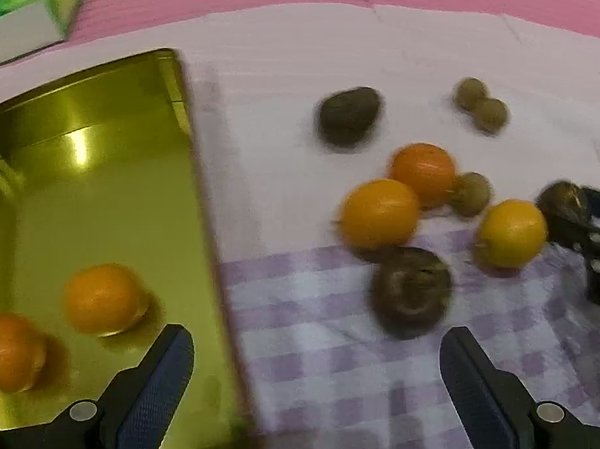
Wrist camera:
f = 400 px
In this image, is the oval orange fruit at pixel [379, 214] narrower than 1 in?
No.

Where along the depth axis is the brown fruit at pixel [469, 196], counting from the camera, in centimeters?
21.0 cm.

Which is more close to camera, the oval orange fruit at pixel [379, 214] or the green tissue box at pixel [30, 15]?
The oval orange fruit.

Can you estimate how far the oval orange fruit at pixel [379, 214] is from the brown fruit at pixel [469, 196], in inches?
2.4 in.

